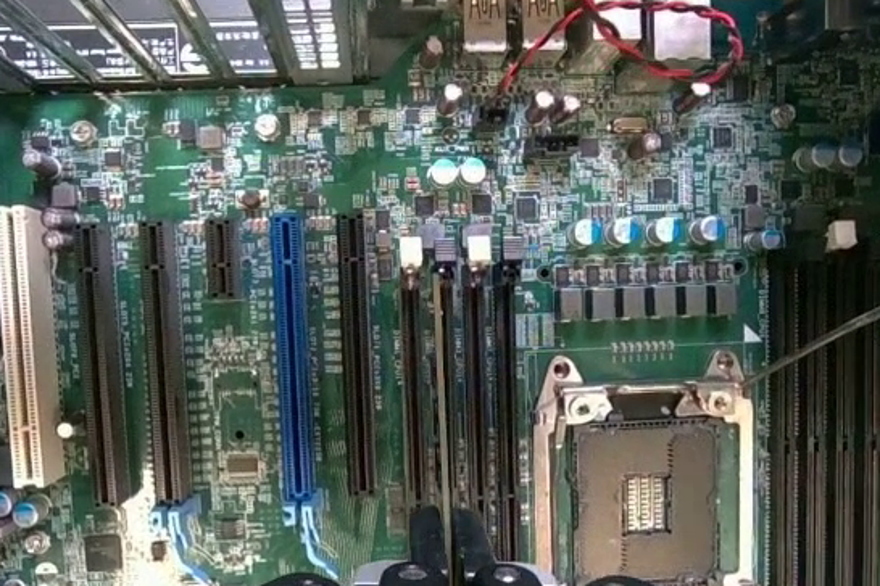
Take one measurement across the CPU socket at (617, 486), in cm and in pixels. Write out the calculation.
Actual size ≈ 7.9 cm
Edge pixels: (533, 489), (755, 482)
Size in the image = √((755 − 533)² + (489 − 482)²) = 222 px
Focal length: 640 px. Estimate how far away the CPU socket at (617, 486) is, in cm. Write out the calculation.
Distance from the camera = focal length × actual size ÷ size in the image = 640 × 7.9 ÷ 222 = 22.8 cm
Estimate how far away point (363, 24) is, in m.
0.17
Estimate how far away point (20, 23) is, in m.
0.16
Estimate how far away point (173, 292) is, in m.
0.20
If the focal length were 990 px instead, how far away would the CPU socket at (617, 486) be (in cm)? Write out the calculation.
Distance from the camera = focal length × actual size ÷ size in the image = 990 × 7.9 ÷ 222 = 35.2 cm
